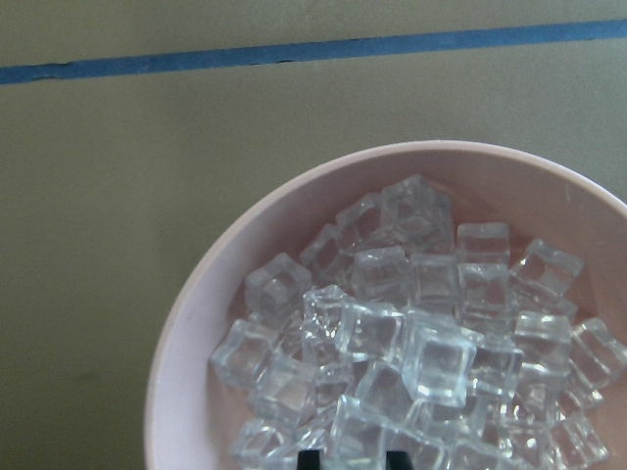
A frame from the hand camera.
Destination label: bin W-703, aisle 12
[request] Can you tell how much farther the camera is from the surface at x=110, y=34 than from the surface at x=596, y=408? In meters, please.
[reply] 0.053
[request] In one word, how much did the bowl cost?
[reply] Unknown
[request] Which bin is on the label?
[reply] The label says bin W-703.
[request] How far is the ice @ x=392, y=333 from me, looking through this camera? In meters, please.
[reply] 0.191
[request] So which is further, the surface at x=270, y=163 or the surface at x=594, y=185?
[reply] surface at x=270, y=163
[request] What's the z-distance of the surface at x=62, y=389 from the camera? In meters, please.
[reply] 0.252
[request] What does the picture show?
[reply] A close view from above of a round, pale pink container holding many clear cubes, on a dull brownish-grey surface with a blue stripe across it.
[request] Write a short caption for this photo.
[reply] Clear cubes piled in a pale pink bowl.
